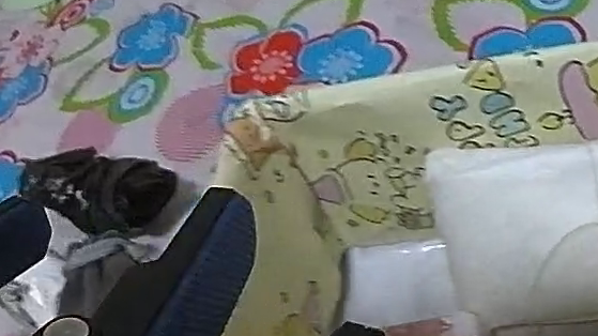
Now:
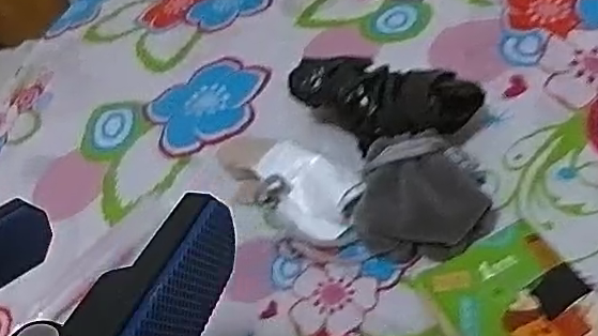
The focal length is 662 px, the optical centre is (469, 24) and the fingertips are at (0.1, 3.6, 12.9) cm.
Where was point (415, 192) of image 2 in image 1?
[95, 297]
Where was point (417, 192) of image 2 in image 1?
[97, 296]
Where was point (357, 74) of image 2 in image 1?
[68, 174]
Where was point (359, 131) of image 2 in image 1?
[82, 225]
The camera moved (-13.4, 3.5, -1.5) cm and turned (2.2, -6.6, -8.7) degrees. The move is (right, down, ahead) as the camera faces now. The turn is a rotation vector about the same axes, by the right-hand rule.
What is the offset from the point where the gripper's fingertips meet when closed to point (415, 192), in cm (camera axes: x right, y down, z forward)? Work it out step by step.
In image 1: (95, 297)
Lens distortion: too large to triangulate
Depth: about 27.1 cm
Right of the camera: about -2.3 cm
Down from the camera: about 7.1 cm
From the fingertips = (right, down, depth) - fingertips = (-2.3, 7.1, 27.1) - (0.1, 3.6, 12.9) = (-2.4, 3.5, 14.2) cm
Between the fingers? no
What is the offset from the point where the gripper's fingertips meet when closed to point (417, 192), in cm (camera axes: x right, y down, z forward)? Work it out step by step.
In image 1: (97, 296)
Lens distortion: too large to triangulate
Depth: about 27.1 cm
Right of the camera: about -2.2 cm
Down from the camera: about 7.1 cm
From the fingertips = (right, down, depth) - fingertips = (-2.2, 7.1, 27.1) - (0.1, 3.6, 12.9) = (-2.3, 3.5, 14.2) cm
Between the fingers? no
